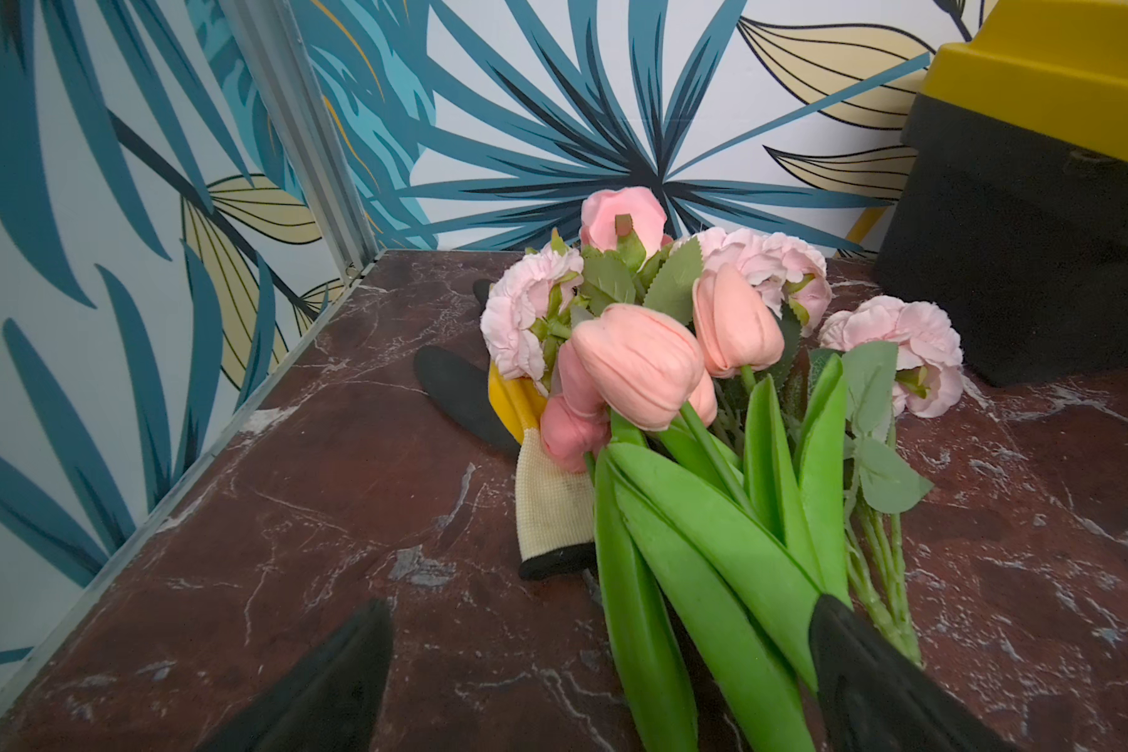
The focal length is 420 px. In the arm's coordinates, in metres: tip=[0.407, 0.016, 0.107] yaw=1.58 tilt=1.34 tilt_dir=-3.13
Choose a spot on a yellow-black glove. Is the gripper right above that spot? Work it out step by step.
Yellow-black glove: pixel (551, 509)
Going straight down, the gripper lands at: (593, 727)
Offset right in the picture ≈ -0.020 m
Offset up in the picture ≈ 0.072 m
Picture right, in the arm's axes = (cos(yaw), sin(yaw)) = (cos(1.58), sin(1.58)) = (-0.009, 1.000)
Picture up, in the arm's axes = (-sin(yaw), cos(yaw)) = (-1.000, -0.009)
Move = offset right × picture right + offset up × picture up = -0.020 × (-0.009, 1.000) + 0.072 × (-1.000, -0.009) = (-0.072, -0.021) m
New position = tip + move = (0.407, 0.016) + (-0.072, -0.021) = (0.335, -0.005) m
Length of the move = √((-0.072)² + (-0.021)²) = 0.075 m
Lined up (within 0.02 m)? 0.075 ≥ 0.02, so no
